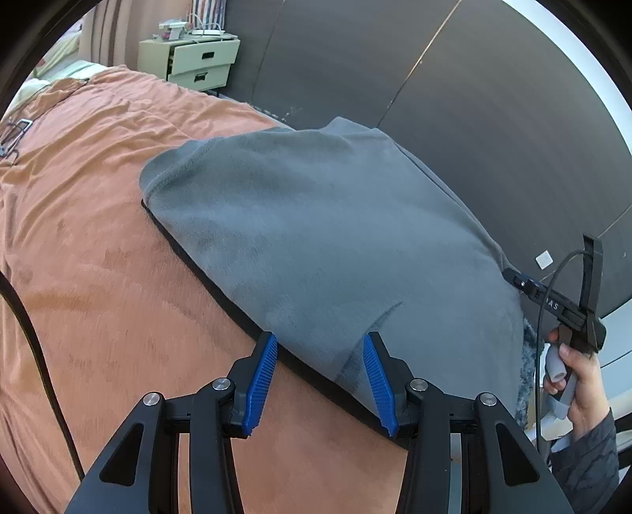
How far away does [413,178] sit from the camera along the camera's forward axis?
234mm

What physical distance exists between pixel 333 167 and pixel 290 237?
0.307ft

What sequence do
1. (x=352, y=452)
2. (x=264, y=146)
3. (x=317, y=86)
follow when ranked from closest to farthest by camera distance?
(x=352, y=452)
(x=264, y=146)
(x=317, y=86)

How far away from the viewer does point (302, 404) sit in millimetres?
151

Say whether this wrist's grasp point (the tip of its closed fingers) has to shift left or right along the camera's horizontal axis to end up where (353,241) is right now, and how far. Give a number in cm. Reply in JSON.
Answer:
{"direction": "right", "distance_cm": 2.7}

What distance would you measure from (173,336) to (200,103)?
1.169 feet

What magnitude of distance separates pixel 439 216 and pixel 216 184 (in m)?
0.208

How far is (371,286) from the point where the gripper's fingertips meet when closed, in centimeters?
5.2

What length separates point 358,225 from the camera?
181mm

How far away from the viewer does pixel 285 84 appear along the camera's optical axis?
90.8 centimetres

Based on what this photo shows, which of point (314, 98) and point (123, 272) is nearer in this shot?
point (123, 272)

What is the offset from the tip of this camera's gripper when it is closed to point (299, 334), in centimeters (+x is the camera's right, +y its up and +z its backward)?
(-0.9, 0.1, 0.2)

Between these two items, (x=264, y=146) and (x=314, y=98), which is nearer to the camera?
(x=264, y=146)

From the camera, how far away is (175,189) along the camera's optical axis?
0.137 metres

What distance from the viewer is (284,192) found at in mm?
173

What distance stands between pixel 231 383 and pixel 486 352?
7.94 inches

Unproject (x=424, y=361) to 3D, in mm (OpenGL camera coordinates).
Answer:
(73, -60, -145)

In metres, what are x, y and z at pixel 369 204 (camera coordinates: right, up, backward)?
(0.046, 0.058, -0.198)

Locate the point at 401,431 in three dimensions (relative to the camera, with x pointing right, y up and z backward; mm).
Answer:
(27, -50, -61)

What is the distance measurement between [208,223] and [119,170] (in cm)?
18.3

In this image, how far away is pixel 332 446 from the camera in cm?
14.1

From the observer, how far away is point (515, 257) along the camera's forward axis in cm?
92.1

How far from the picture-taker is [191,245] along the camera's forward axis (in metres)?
0.135

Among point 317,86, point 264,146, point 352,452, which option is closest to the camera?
point 352,452

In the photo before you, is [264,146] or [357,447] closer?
[357,447]

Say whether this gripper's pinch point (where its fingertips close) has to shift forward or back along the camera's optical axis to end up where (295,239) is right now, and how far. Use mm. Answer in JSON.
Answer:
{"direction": "forward", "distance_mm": 25}

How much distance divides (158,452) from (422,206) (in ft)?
0.854
